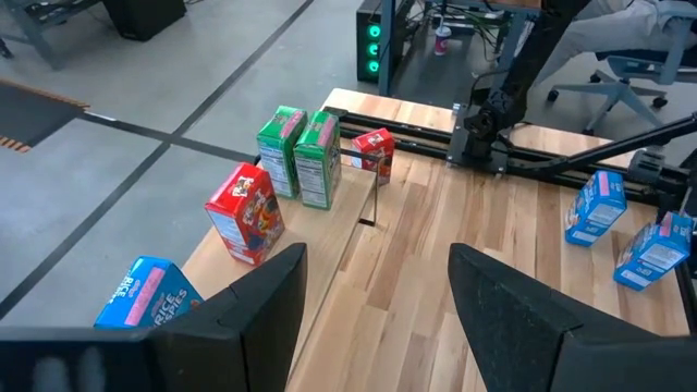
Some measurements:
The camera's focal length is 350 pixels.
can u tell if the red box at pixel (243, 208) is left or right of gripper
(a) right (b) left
(b) left

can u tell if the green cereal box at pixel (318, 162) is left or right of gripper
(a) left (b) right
(a) left

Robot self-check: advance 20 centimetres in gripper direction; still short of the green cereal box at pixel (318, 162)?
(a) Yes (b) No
(a) Yes

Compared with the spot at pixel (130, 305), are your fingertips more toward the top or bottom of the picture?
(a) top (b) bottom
(a) top

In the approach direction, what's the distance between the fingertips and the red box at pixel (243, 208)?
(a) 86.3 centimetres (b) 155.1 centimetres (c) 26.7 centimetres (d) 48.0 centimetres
(c) 26.7 centimetres

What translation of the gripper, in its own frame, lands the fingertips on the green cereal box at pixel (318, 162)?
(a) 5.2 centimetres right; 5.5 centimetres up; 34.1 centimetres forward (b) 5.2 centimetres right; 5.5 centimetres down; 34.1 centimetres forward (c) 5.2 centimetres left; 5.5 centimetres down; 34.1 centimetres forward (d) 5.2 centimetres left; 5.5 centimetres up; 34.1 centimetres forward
(c) 5.2 centimetres left; 5.5 centimetres down; 34.1 centimetres forward

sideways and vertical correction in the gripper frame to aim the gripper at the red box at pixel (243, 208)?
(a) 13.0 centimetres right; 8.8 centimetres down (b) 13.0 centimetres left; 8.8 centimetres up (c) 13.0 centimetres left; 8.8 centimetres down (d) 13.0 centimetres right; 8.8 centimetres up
(c) 13.0 centimetres left; 8.8 centimetres down

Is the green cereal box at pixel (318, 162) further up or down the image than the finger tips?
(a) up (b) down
(a) up

